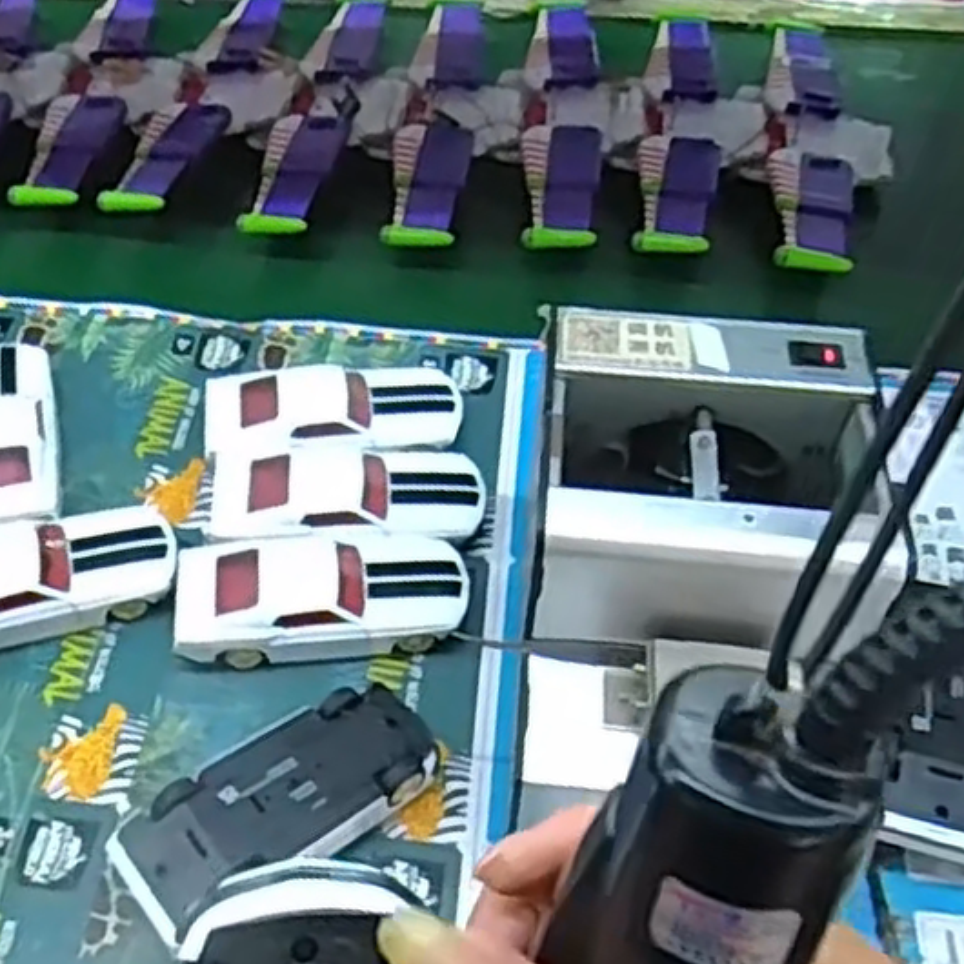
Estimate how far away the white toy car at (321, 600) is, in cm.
52.0
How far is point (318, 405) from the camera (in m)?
0.58
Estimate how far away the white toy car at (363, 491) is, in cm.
55.6
